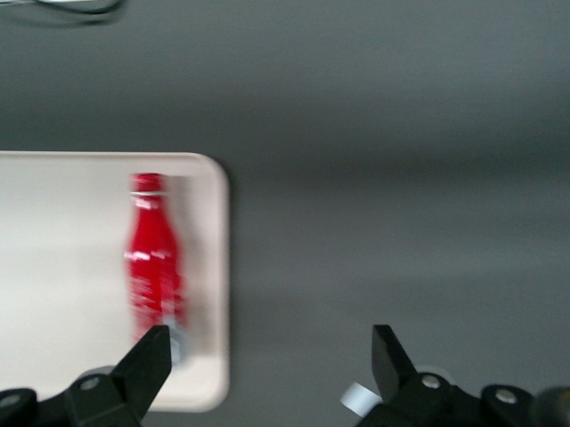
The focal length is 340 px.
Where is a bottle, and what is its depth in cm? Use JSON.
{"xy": [157, 291], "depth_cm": 31.5}
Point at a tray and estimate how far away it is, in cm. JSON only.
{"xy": [66, 215], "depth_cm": 35.3}
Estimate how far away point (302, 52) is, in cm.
34.4
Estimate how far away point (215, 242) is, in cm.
35.3
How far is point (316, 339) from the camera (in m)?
0.358
